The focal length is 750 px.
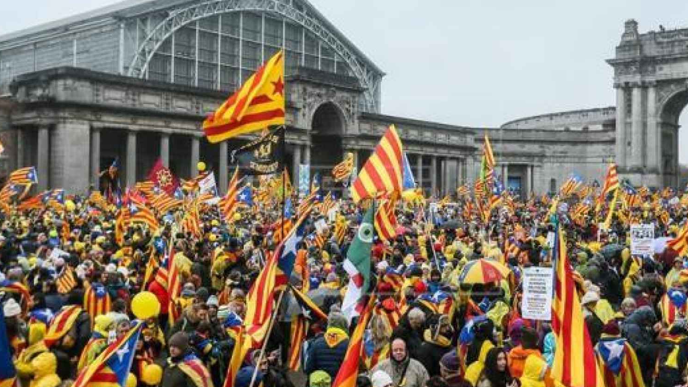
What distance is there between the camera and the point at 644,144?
249 ft

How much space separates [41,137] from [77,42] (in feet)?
69.8

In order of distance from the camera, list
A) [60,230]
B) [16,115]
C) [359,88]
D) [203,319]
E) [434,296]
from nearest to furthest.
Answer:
[203,319] < [434,296] < [60,230] < [16,115] < [359,88]

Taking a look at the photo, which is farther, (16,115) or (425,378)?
(16,115)

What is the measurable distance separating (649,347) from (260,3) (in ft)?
222

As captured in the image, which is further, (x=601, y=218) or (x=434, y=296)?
(x=601, y=218)

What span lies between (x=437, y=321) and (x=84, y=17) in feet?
226

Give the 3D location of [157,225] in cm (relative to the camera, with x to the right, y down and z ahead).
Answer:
(-509, 87, 2043)

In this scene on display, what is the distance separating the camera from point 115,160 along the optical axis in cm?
3534

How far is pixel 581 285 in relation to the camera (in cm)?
1081

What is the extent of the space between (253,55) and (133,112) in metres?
24.8

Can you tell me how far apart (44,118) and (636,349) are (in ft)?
144

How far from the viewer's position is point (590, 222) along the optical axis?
30.3 meters

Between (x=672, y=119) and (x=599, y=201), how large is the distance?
2249 inches

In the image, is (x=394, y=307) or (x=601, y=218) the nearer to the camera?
(x=394, y=307)

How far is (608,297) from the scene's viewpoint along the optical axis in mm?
14639

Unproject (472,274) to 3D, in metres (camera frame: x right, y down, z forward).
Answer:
(1.82, 1.14, 10.67)

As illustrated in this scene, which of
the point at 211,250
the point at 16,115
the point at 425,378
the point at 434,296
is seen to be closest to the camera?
the point at 425,378

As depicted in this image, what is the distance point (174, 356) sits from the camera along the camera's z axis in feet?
23.3

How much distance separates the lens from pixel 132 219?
886 inches

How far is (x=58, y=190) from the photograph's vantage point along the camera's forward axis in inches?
1404

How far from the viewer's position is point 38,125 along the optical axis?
47.2 m

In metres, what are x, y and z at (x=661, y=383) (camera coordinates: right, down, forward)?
(2.74, 1.64, 6.49)
